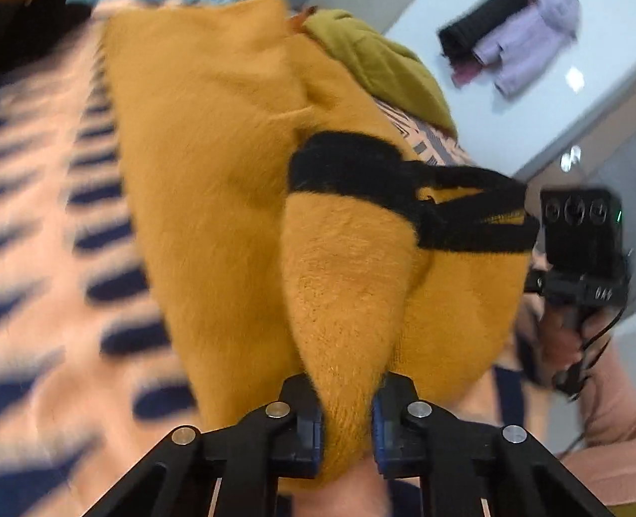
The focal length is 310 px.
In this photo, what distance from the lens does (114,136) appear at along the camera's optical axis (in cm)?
14.4

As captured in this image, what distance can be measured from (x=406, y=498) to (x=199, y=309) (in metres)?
0.14

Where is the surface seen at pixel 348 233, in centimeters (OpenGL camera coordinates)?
(1.1, 0.9, -10.8)

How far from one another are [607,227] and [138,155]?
0.31 metres

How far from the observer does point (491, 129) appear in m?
1.27

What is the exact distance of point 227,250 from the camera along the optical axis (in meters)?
0.12

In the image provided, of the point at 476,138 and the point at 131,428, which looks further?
the point at 476,138

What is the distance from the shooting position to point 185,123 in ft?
0.40

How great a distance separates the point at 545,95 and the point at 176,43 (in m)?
1.57

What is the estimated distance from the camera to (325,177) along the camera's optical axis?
0.377 ft

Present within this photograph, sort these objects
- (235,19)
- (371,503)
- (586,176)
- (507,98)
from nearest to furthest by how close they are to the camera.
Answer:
(371,503), (235,19), (586,176), (507,98)

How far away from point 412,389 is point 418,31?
1951mm

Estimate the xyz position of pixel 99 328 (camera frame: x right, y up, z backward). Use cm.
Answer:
(-9.1, -2.7, -10.2)

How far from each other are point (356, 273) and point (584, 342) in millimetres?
249

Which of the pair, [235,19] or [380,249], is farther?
[235,19]

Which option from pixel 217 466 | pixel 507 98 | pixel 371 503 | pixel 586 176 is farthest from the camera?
pixel 507 98

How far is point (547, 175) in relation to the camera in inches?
44.53

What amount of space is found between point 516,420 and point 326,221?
0.777ft

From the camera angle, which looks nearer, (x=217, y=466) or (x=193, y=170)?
(x=217, y=466)

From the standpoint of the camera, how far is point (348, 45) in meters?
0.36

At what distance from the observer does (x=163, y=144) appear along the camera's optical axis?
119 millimetres

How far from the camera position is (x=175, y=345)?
108mm

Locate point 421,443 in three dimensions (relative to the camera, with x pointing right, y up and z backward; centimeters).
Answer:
(2.5, -4.7, -6.5)
